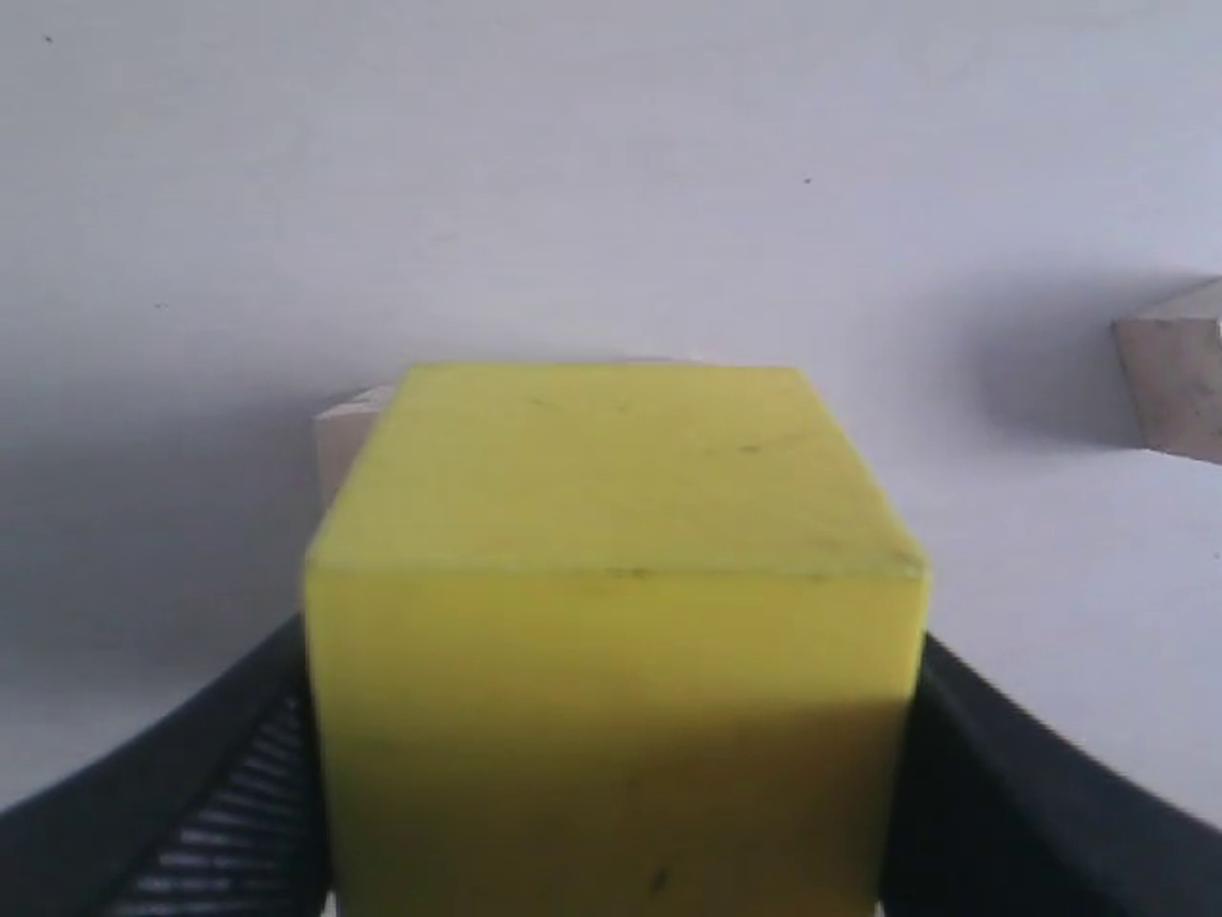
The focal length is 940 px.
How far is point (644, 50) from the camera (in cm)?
24.0
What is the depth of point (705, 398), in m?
0.119
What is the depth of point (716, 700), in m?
0.085
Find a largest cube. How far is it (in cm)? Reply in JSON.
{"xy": [617, 597], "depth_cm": 8.0}
